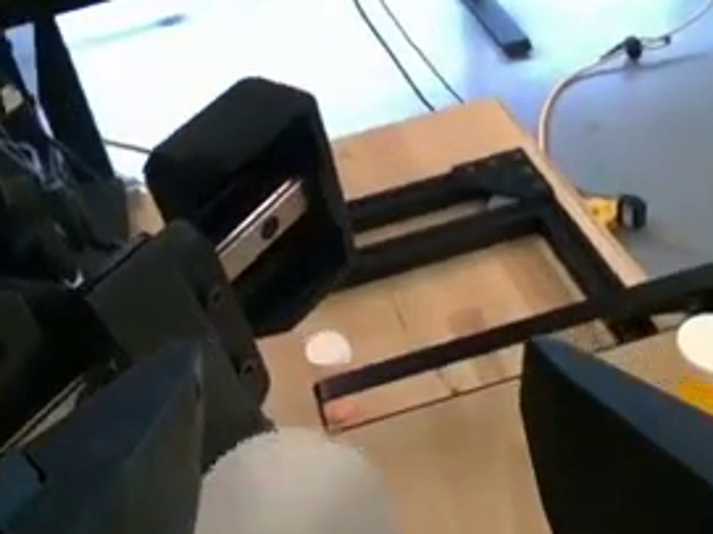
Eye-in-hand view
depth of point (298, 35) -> 2.57m
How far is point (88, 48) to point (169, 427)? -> 2.82m
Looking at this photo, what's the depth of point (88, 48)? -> 2.67m
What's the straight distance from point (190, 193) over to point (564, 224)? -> 0.47m
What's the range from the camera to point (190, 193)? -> 0.20m
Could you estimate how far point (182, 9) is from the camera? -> 2.78m
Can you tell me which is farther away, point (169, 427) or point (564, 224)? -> point (564, 224)
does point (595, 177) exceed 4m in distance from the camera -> no
